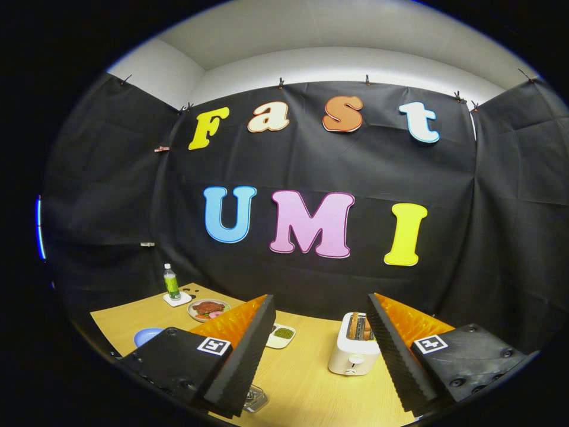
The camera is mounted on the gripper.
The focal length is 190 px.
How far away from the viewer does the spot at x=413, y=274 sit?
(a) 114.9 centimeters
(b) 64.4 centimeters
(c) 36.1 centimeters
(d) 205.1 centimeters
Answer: b
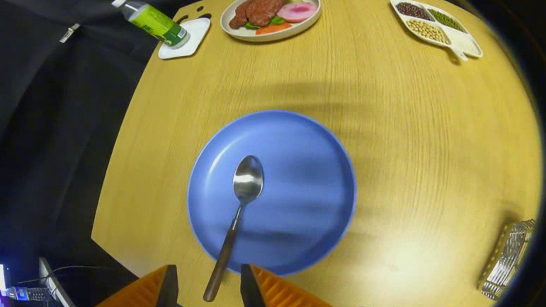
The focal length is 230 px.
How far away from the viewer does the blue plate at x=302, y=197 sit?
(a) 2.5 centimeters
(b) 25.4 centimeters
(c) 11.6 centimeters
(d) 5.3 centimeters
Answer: b
